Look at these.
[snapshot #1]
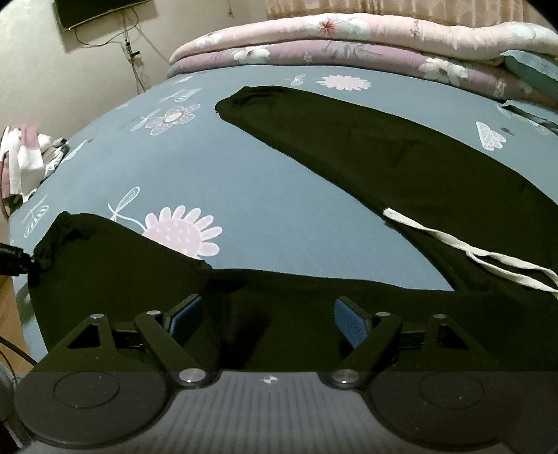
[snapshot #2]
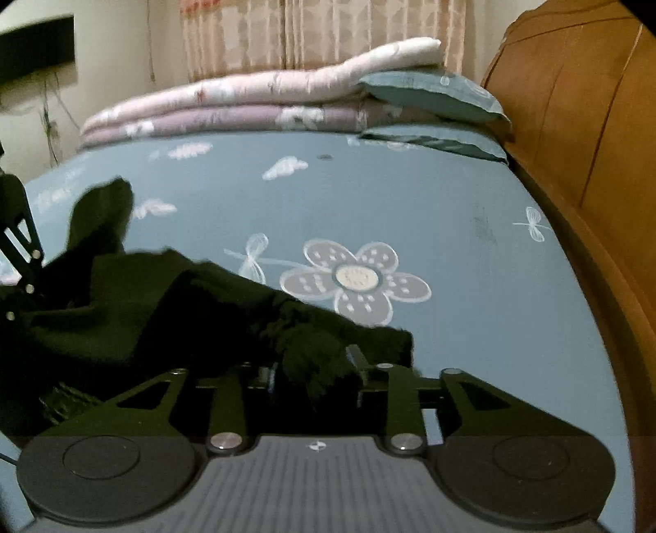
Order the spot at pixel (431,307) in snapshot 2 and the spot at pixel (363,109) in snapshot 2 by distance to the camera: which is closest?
the spot at pixel (431,307) in snapshot 2
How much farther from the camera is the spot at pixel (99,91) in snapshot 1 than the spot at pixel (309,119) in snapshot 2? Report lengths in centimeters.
40.0 centimeters
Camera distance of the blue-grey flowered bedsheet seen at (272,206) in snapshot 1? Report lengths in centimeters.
30.5 centimeters
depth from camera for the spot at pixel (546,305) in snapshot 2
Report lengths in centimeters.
27.3 centimeters
